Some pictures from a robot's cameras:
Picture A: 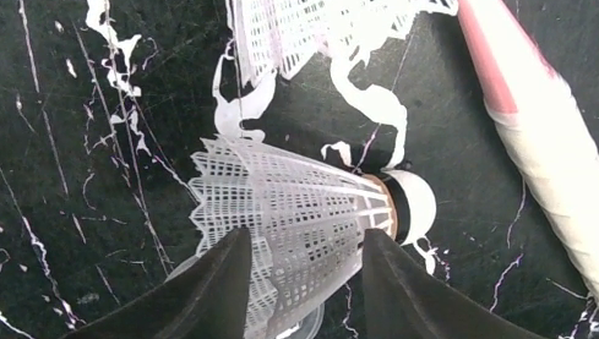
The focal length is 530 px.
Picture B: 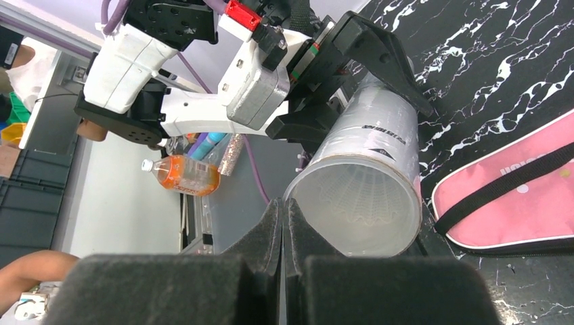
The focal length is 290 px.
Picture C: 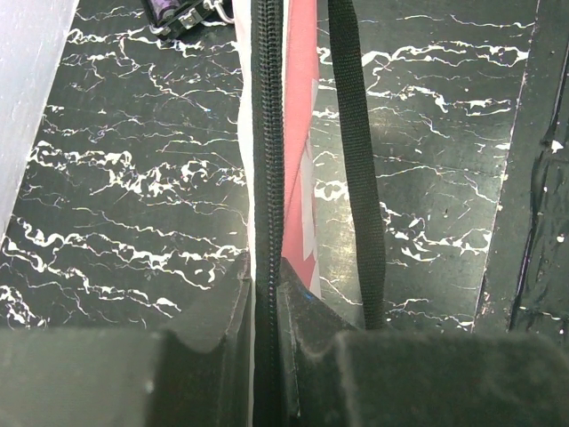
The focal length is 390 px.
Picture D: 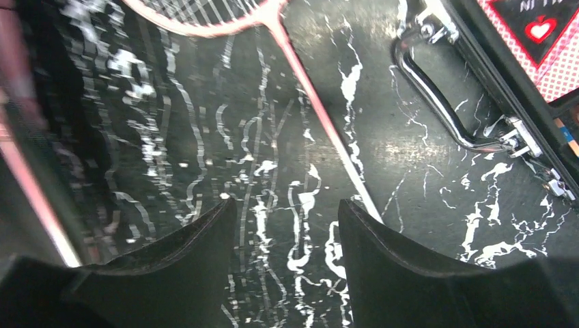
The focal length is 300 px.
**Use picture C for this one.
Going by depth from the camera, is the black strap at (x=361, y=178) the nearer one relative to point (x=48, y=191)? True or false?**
true

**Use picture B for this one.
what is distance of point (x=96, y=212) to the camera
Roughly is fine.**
2139 millimeters

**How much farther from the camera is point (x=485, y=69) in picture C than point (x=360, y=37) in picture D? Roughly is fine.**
228 millimeters

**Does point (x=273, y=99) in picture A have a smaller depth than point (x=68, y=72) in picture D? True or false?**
true

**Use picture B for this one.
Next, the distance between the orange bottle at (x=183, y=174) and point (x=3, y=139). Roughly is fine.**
2074 millimeters

